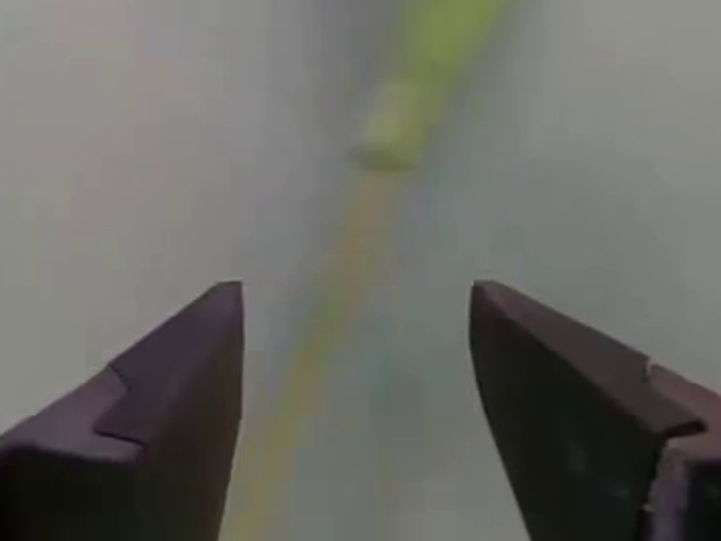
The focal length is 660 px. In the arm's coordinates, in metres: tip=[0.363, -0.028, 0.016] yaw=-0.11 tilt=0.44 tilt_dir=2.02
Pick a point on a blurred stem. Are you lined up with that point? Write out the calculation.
Blurred stem: at (335, 308)
Where the gripper would land: (389, 293)
Offset right in the picture ≈ -0.012 m
Offset up in the picture ≈ -0.003 m
Picture right, in the arm's axes = (cos(yaw), sin(yaw)) = (cos(-0.11), sin(-0.11)) = (0.994, -0.110)
Picture up, in the arm's axes = (-sin(yaw), cos(yaw)) = (0.110, 0.994)
Move = offset right × picture right + offset up × picture up = -0.012 × (0.994, -0.110) + (-0.003) × (0.110, 0.994) = (-0.012, -0.002) m
New position = tip + move = (0.363, -0.028) + (-0.012, -0.002) = (0.351, -0.030) m
Length of the move = √((-0.012)² + (-0.002)²) = 0.012 m
Lined up (within 0.02 m)? 0.012 < 0.02, so yes
